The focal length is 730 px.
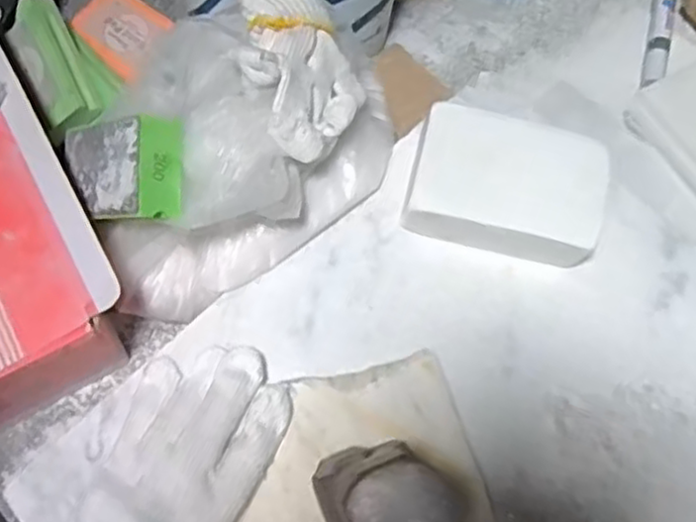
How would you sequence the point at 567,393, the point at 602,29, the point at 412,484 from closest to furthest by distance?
1. the point at 412,484
2. the point at 567,393
3. the point at 602,29

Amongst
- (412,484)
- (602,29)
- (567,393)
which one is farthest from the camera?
(602,29)

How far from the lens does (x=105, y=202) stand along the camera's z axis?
416 mm

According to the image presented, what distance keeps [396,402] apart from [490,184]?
5.62 inches

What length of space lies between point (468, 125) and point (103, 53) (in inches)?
10.68

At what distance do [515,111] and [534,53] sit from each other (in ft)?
0.34

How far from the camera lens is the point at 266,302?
1.499ft

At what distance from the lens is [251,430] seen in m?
0.40

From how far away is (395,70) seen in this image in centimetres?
56.8

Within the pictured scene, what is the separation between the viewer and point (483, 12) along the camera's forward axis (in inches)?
23.42

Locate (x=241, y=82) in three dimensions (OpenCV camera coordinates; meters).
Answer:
(-0.062, -0.102, 0.412)

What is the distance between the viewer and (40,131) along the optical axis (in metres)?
0.41

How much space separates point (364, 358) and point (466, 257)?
0.09 m

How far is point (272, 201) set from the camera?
1.301 feet

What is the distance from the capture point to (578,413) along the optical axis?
1.499 feet

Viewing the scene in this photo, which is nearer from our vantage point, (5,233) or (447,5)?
(5,233)

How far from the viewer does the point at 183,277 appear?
1.494 ft

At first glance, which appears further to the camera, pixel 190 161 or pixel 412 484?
pixel 190 161

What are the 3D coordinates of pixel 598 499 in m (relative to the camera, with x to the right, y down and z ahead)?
(0.130, 0.127, 0.425)

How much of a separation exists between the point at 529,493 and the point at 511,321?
10.0 cm

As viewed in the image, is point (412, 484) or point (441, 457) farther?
point (441, 457)

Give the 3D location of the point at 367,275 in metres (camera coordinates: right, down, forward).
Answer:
(0.010, 0.009, 0.466)

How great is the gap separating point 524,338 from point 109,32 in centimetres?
36.2
